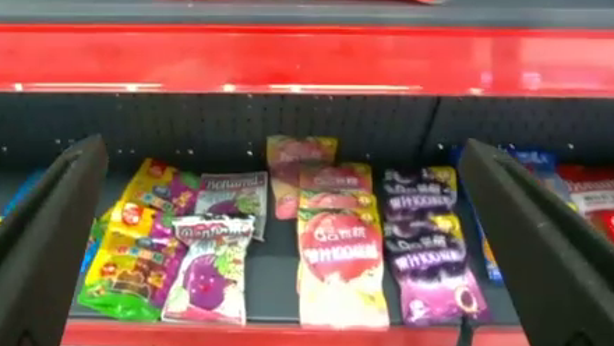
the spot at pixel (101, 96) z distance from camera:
67cm.
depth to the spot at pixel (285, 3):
29cm.
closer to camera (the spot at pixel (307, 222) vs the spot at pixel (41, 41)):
The spot at pixel (41, 41).
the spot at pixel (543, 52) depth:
30cm.
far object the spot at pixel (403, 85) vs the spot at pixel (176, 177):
The spot at pixel (176, 177).
